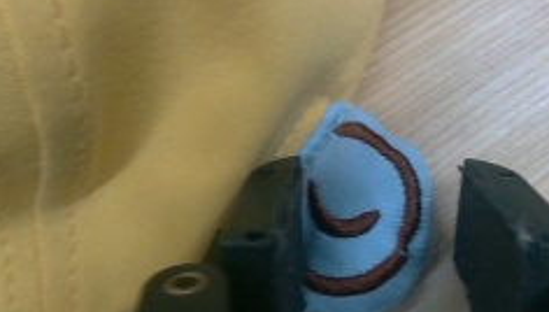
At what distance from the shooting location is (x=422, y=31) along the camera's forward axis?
13.2cm

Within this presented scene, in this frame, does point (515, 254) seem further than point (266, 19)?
No

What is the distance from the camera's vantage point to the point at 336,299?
102mm

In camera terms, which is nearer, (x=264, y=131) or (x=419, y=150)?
(x=264, y=131)

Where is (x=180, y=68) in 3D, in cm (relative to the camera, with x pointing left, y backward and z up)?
(1.8, -10.1, 1.7)

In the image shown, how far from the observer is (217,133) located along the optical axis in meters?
0.10

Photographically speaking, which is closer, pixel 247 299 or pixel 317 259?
pixel 247 299

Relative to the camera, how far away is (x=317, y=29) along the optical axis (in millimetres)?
107

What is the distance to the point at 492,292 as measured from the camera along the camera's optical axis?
2.98 inches

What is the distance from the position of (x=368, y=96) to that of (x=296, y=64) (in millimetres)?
29

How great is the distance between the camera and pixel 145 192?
10.8cm

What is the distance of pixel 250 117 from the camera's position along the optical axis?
0.10 m

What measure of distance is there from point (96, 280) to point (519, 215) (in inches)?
3.17

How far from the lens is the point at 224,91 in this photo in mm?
104

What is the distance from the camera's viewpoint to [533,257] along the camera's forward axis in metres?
0.07

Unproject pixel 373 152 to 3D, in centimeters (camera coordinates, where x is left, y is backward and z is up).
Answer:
(-2.2, -11.2, 0.1)

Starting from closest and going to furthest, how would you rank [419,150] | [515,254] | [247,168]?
[515,254] < [247,168] < [419,150]

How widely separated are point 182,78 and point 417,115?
2.22 inches

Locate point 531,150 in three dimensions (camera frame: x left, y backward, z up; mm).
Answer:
(-59, -111, 1)

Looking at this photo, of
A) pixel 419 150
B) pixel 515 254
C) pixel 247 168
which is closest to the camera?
pixel 515 254

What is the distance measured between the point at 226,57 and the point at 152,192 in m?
0.03

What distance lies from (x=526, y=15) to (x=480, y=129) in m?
0.04

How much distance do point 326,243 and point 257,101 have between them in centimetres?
3.2
